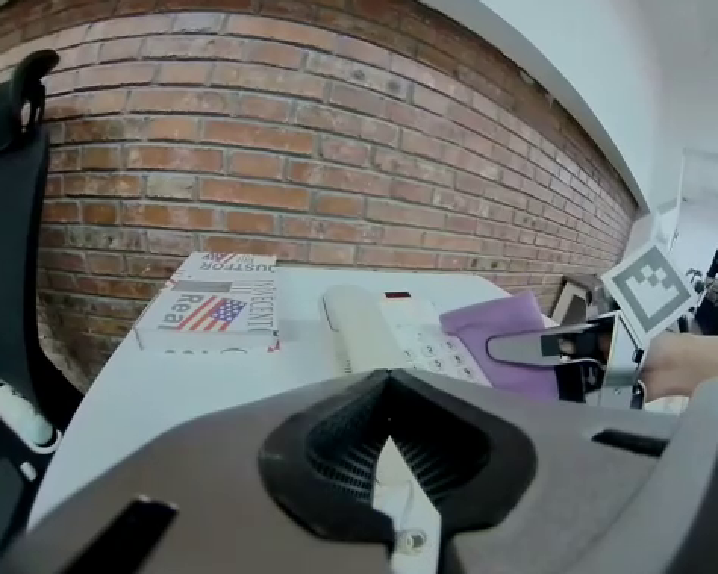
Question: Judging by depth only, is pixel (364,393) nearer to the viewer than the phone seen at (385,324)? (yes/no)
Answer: yes

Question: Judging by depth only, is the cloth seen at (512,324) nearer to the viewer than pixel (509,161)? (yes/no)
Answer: yes

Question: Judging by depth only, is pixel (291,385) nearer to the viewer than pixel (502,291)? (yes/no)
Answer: yes

